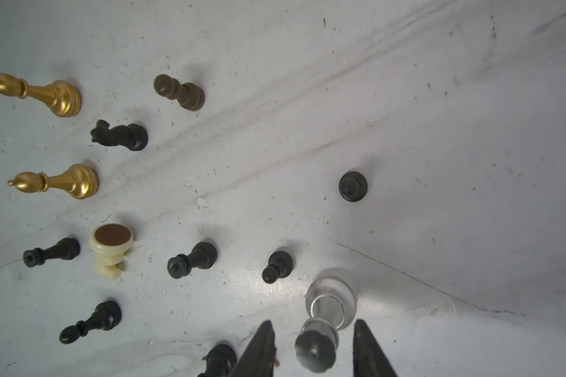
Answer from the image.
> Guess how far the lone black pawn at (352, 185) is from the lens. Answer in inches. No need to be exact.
The camera is 5 inches from the lone black pawn at (352, 185).
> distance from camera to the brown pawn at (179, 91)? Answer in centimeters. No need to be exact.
It's about 14 centimeters away.
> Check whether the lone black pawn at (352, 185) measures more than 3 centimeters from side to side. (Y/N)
N.
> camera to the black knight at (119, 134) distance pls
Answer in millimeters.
The black knight at (119, 134) sits about 152 millimeters away.
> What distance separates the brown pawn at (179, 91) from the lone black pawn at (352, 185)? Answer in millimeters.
It's about 113 millimeters.
